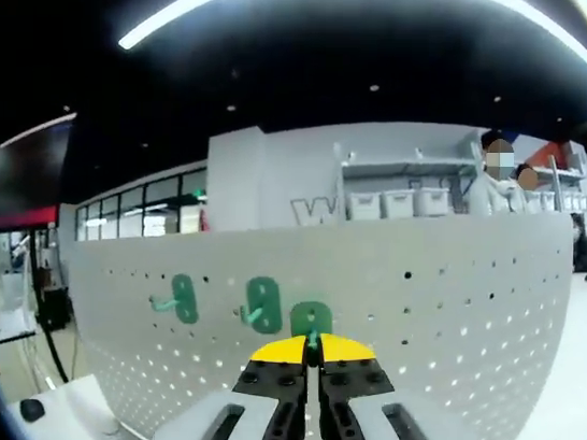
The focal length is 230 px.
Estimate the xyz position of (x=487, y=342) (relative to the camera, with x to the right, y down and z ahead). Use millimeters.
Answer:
(161, 102, 117)

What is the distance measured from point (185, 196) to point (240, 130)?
5.573 ft

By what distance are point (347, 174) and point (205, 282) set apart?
89.71 inches

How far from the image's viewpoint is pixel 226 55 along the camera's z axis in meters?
1.707

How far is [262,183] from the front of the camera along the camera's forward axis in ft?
9.516

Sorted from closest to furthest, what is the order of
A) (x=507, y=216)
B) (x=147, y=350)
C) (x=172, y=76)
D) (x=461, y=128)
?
(x=507, y=216)
(x=147, y=350)
(x=172, y=76)
(x=461, y=128)

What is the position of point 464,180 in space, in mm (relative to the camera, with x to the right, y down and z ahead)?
(2173, -543, 2287)

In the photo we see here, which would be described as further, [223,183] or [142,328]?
[223,183]

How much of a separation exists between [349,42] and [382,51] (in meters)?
0.326

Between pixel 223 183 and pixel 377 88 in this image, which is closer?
pixel 377 88

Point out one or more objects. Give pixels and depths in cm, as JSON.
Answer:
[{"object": "green hook", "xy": [311, 318], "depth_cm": 12.9}]

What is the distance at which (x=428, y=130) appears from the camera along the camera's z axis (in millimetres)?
2457

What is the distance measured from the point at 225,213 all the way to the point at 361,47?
2418mm

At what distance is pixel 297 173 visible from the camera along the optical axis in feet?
9.306

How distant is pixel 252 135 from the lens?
9.450 ft

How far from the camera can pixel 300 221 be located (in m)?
2.764

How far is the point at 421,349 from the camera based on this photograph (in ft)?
0.432

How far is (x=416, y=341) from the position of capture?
0.133m
